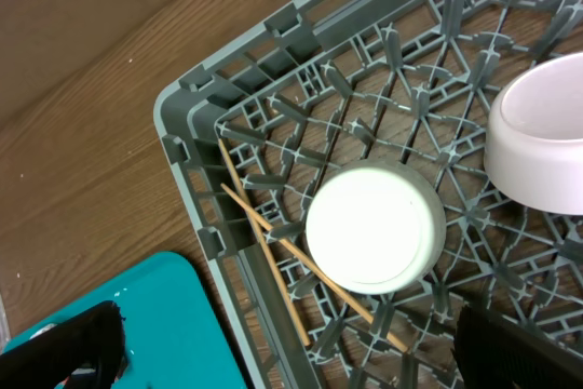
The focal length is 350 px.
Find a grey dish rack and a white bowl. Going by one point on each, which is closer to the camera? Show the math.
Grey dish rack: at (362, 79), depth ≈ 35.8 cm
White bowl: at (561, 136), depth ≈ 20.8 cm
Depths: 20.8 < 35.8
Closer: white bowl
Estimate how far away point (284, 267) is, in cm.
37.7
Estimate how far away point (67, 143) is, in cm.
52.1
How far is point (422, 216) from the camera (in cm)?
25.4
